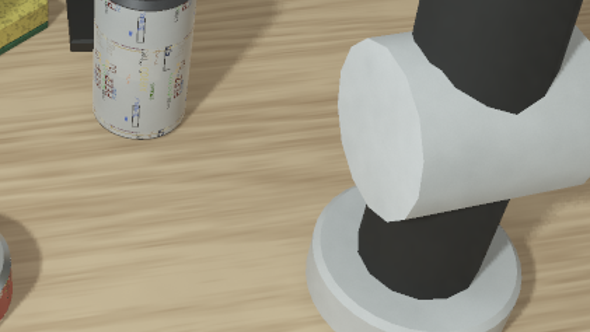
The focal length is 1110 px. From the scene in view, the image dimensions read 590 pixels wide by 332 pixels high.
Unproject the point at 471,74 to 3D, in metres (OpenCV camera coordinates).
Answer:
(0.084, -0.044, 0.550)

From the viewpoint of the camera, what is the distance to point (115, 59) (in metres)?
0.716

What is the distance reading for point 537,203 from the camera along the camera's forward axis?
2.572 feet

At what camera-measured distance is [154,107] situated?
0.745 metres

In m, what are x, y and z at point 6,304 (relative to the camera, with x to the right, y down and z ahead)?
(-0.170, 0.082, 0.644)

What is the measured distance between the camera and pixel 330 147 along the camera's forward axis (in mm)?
792

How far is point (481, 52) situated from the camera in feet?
1.773

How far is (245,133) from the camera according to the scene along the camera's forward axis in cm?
79.0

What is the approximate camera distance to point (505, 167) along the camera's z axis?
573 millimetres

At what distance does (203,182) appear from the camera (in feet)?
2.465

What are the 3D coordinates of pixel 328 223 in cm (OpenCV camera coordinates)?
(2.0, 3.6, 69.6)

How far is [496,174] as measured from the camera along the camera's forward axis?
57.3 cm
